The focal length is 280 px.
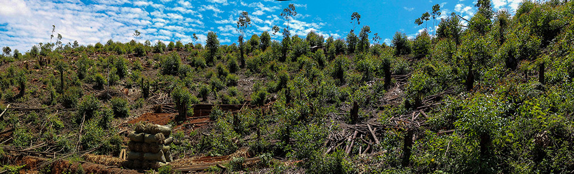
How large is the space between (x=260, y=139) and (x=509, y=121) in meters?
7.53

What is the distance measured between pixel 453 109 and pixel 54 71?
2756cm

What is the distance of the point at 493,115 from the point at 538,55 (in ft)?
24.2

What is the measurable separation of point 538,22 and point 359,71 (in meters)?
9.86

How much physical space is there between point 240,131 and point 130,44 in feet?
93.1

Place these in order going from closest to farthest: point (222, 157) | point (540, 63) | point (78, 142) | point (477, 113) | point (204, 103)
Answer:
point (477, 113) → point (540, 63) → point (222, 157) → point (78, 142) → point (204, 103)

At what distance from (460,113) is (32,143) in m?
17.5

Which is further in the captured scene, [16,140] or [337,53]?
[337,53]

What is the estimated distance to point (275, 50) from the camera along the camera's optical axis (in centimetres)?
3097

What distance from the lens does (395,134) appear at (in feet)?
25.1

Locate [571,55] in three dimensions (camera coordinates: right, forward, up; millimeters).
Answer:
(7322, 7098, 818)

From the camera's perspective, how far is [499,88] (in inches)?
260

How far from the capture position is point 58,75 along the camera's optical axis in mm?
21469

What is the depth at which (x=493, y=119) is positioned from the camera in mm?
4938

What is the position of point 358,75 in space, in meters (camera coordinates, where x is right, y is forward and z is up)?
(4.50, 17.31, 0.71)

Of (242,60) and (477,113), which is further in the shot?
(242,60)

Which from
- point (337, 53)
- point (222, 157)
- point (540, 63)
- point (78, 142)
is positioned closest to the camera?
point (540, 63)

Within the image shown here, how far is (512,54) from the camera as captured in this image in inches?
407

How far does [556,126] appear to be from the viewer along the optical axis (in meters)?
5.09

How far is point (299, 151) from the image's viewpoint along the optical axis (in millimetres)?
8398

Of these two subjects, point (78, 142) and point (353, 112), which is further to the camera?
point (78, 142)

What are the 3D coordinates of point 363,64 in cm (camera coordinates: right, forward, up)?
(481, 1744, 142)

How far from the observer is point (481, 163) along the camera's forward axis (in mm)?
5094
